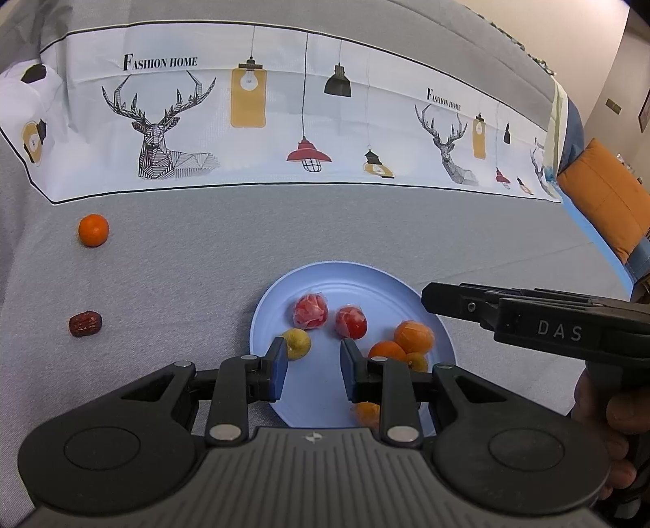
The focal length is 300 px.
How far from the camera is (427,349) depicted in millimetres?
271

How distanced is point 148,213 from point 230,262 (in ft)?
0.427

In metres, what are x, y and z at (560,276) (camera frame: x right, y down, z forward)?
(0.536, 0.009, 0.504)

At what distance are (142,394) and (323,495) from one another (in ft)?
0.194

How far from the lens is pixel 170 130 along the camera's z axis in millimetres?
394

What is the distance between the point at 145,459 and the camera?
4.7 cm

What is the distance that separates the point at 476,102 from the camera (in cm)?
63.6

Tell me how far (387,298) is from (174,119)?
41.0 cm

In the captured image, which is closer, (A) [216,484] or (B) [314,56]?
(A) [216,484]

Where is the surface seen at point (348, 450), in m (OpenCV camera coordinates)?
(0.007, 0.038, 0.057)

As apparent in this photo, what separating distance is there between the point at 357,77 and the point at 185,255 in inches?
18.04

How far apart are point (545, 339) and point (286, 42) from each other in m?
0.551

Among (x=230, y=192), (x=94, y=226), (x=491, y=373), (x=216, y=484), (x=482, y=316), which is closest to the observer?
(x=216, y=484)

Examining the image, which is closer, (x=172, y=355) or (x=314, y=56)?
(x=172, y=355)

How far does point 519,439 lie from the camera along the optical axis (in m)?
0.048

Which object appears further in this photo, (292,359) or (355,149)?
(355,149)

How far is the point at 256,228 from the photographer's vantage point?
355mm

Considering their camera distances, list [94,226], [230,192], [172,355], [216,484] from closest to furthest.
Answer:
[216,484]
[172,355]
[94,226]
[230,192]

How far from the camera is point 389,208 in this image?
18.19 inches

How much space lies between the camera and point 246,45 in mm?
391

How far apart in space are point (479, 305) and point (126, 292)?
0.289 m

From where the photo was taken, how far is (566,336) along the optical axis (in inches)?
3.35

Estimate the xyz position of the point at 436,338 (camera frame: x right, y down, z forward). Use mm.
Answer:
(124, 68, 289)
